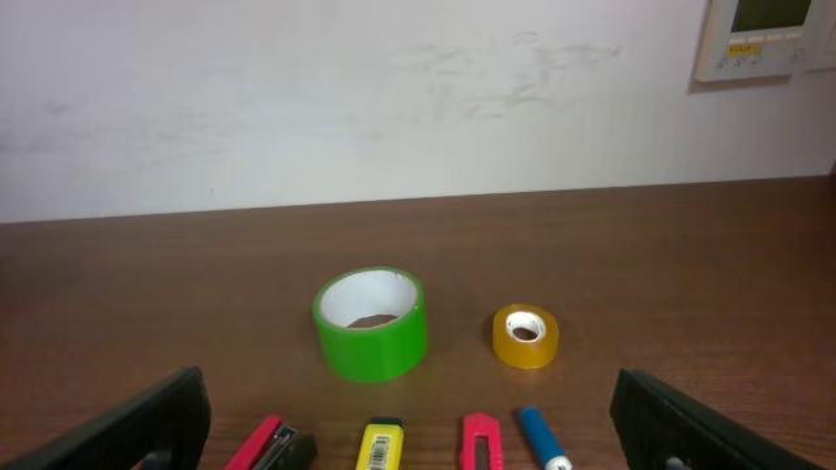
lateral and vertical fingertip move to the blue marker (millimeters; positive means right and down) ... (77, 153)
horizontal and vertical fingertip correction for the yellow highlighter (millimeters; use signs: + is right and down) ... (-21, 158)
claw tip to the yellow tape roll at (529, 353) distance (millimeters) ... 250
depth to the yellow highlighter (millimeters) ... 268
gap fingertips the green-rimmed tape roll at (372, 353) (millimeters) ... 227
